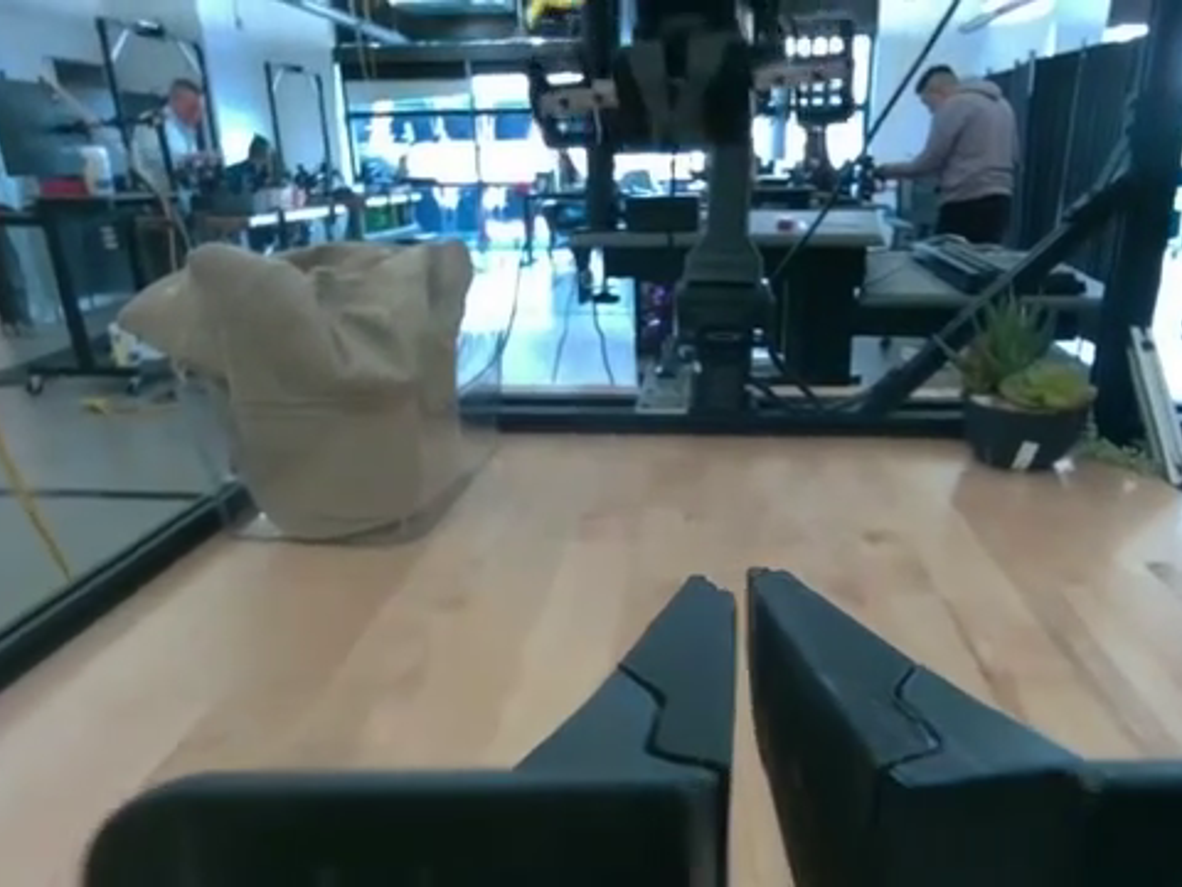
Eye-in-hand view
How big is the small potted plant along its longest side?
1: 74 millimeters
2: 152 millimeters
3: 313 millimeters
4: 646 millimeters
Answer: 2
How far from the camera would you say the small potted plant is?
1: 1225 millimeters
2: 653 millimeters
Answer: 2
